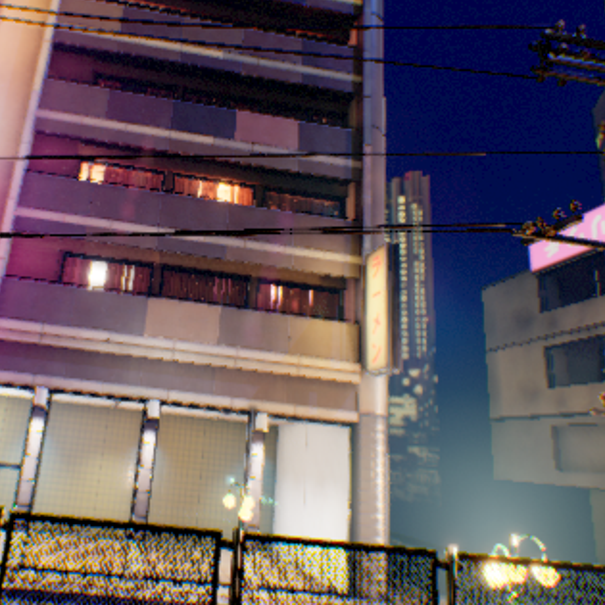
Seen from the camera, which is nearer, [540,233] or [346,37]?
[540,233]

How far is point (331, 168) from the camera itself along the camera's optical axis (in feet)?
63.0

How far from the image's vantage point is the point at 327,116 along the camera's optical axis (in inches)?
842

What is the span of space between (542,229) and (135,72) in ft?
50.0

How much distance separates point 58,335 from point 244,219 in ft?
20.4

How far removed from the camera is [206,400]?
1668 cm

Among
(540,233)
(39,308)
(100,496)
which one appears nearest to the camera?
(540,233)

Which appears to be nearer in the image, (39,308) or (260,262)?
(39,308)

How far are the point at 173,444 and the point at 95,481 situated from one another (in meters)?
3.11

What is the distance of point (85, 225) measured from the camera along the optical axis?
1634cm

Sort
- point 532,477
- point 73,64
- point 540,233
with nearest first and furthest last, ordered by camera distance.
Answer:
point 540,233
point 73,64
point 532,477

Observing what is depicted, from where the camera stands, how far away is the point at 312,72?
19.8 metres

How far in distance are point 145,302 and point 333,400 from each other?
5.85 metres

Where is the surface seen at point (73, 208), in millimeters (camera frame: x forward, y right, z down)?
(16325, -6448, -2627)

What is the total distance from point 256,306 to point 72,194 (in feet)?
21.3

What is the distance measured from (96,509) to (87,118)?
13.8 meters

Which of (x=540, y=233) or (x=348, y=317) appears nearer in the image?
(x=540, y=233)

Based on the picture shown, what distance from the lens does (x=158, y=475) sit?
2295 centimetres

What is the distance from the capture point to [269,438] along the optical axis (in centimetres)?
2458

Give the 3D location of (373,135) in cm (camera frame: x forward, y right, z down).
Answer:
(2019, 221, -547)

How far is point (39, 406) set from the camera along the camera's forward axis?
50.1 ft

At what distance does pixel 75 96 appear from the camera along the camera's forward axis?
17018 millimetres

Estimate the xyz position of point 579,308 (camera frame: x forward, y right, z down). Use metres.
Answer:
(25.51, 10.06, 0.03)
